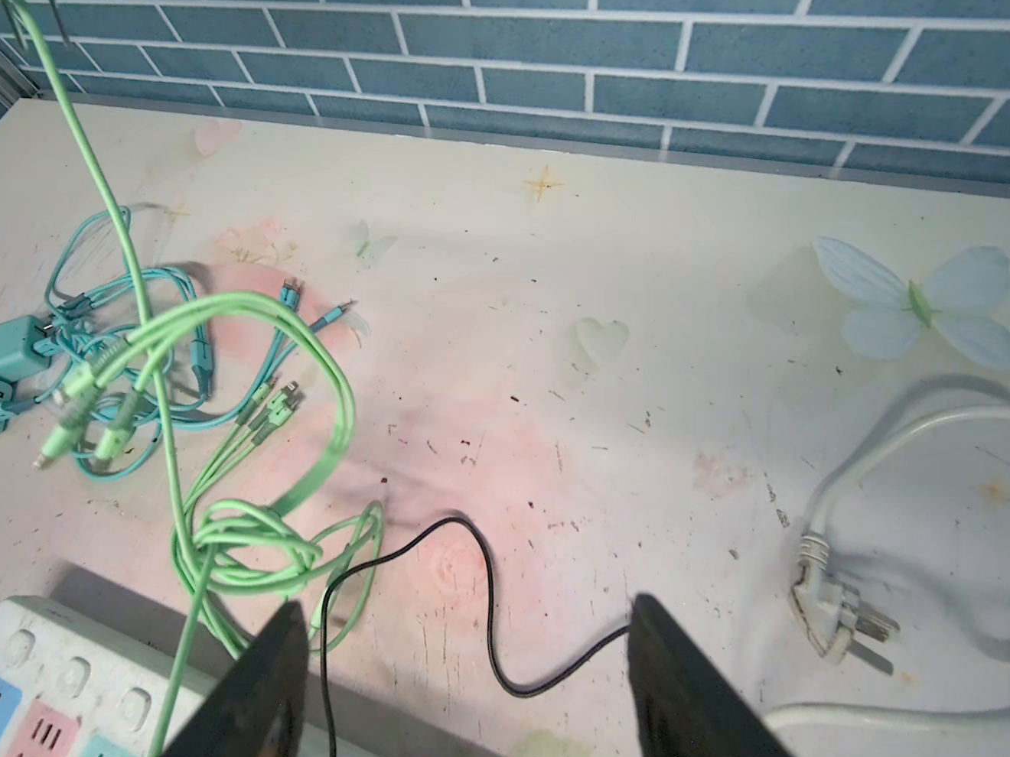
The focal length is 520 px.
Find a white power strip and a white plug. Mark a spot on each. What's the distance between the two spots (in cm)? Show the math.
White power strip: pixel (57, 691), depth ≈ 27.4 cm
White plug: pixel (826, 602), depth ≈ 25.7 cm
Difference across the image ≈ 40.0 cm
Depth difference = 27.4 - 25.7 = 1.7 cm
Straight-line distance = √(difference across the image² + depth difference²) = √(40.0² + 1.7²) = 40.0 cm
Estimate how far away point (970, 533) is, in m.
0.259
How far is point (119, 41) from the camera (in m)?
0.551
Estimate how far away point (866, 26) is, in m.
0.315
